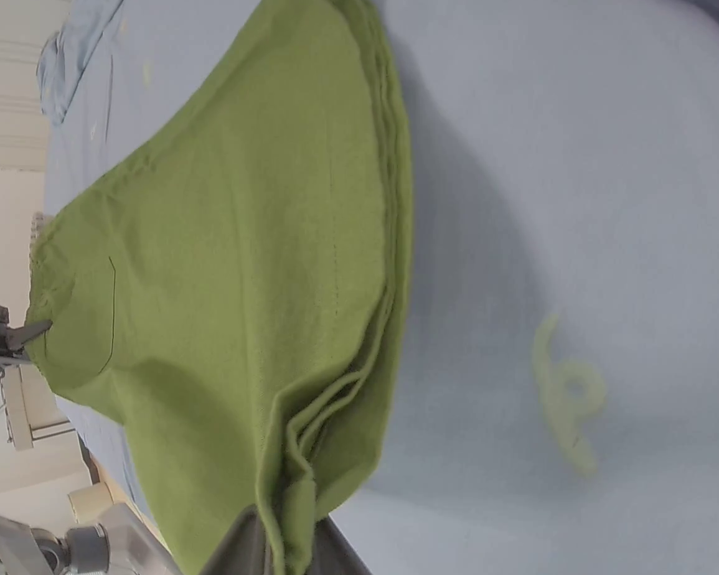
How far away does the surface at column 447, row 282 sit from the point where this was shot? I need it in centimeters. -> That's 12.2 centimeters.
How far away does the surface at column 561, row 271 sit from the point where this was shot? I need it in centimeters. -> It's roughly 10.2 centimeters from the lens.
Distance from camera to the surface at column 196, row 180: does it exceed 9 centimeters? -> yes
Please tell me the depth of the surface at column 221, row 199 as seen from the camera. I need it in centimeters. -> Maybe 17.2 centimeters.
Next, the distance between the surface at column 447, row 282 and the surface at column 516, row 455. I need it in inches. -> About 2.6 inches apart.
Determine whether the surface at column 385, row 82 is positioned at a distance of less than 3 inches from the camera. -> no
